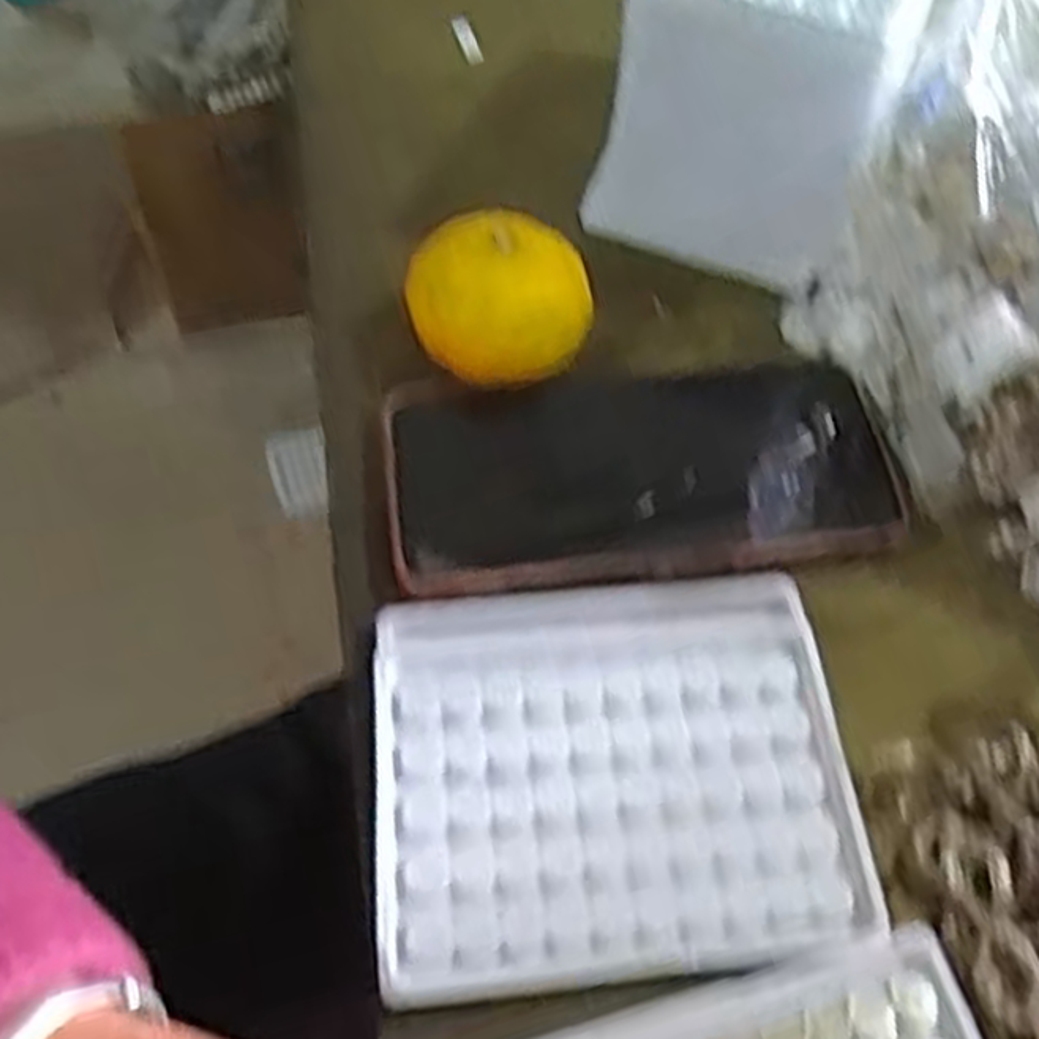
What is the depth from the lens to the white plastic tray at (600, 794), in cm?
34.1
